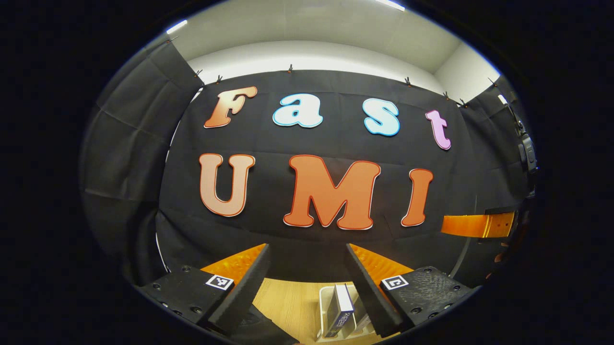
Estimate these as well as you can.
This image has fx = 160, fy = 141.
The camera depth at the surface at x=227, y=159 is 673 mm.
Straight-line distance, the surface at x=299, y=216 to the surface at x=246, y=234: 287 mm.
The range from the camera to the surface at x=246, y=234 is 645 mm.
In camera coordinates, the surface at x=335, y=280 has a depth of 649 mm.
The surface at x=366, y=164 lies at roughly 594 mm from the camera.
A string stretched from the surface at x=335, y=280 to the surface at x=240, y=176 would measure 802 mm.
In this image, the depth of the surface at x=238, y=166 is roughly 659 mm.
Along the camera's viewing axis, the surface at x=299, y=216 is 630 mm out.
